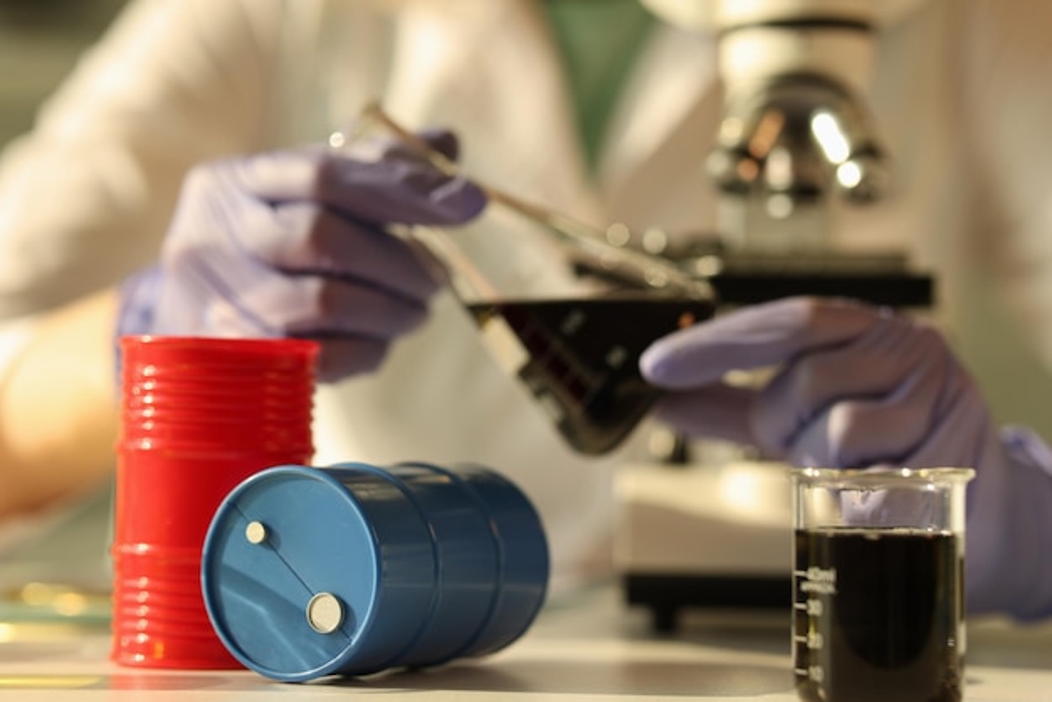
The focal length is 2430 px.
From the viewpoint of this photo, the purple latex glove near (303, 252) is 77.7 cm away.
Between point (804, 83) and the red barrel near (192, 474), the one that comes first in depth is the red barrel near (192, 474).
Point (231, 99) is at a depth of 105.3 cm.
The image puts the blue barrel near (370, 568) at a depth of 61.2 cm.
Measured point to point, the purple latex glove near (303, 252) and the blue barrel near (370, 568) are 18.9 cm apart.
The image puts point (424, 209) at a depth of 73.1 cm.
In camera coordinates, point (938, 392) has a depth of 75.1 cm.
